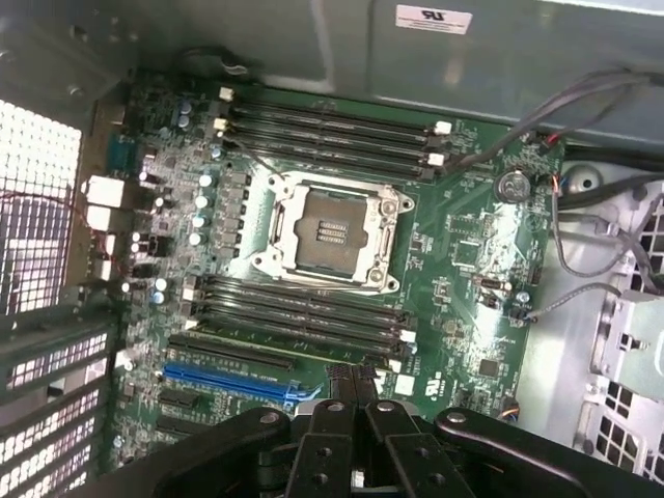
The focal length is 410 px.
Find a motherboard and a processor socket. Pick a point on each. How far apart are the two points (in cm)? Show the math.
Motherboard: pixel (305, 238), depth ≈ 28.1 cm
Processor socket: pixel (333, 225), depth ≈ 28.0 cm
Gap in the image plane ≈ 2.1 cm
Depth gap = 28.1 - 28.0 = 0.1 cm
Straight-line distance = √(gap in the image plane² + depth gap²) = √(2.1² + 0.1²) = 2.1 cm
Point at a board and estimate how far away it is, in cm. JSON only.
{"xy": [462, 238], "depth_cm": 27.6}
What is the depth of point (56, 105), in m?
0.225
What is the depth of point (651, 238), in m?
0.267
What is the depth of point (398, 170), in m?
0.274
